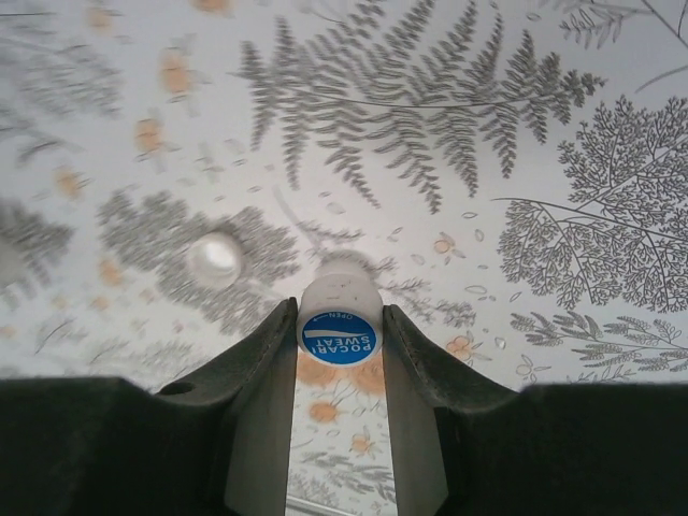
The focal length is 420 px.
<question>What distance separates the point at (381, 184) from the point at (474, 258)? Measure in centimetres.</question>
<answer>About 6.3 centimetres apart.</answer>
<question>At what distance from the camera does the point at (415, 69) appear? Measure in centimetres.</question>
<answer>Maybe 18.5 centimetres.</answer>
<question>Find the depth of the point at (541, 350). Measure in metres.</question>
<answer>Close to 0.240 metres.</answer>
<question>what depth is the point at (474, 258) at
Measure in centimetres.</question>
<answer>It's about 22.1 centimetres away.</answer>
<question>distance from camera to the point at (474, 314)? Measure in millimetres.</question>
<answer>Looks like 236 millimetres.</answer>
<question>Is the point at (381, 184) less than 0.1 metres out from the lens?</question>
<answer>No</answer>
